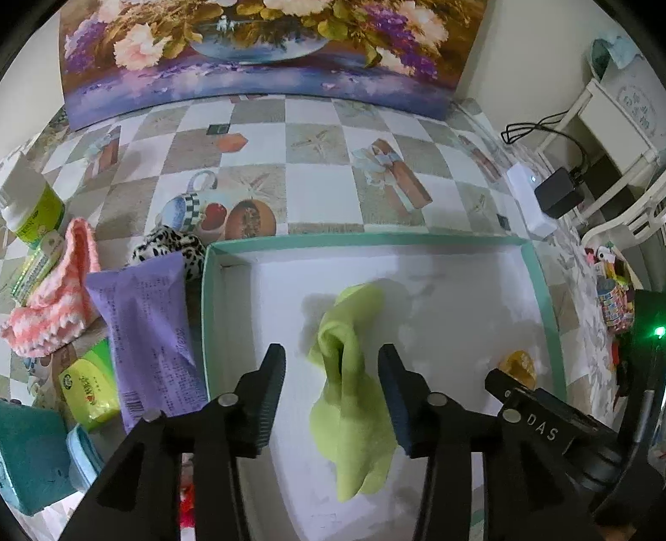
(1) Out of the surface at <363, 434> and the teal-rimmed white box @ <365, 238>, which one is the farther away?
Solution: teal-rimmed white box @ <365, 238>
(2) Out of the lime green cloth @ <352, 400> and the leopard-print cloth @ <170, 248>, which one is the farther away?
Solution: leopard-print cloth
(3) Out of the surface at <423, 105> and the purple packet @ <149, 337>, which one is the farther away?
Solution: surface at <423, 105>
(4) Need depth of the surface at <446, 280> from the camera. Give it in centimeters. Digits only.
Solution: 20.5
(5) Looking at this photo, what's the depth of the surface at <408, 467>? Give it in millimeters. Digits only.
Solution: 139
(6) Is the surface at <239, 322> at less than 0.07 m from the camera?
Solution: no
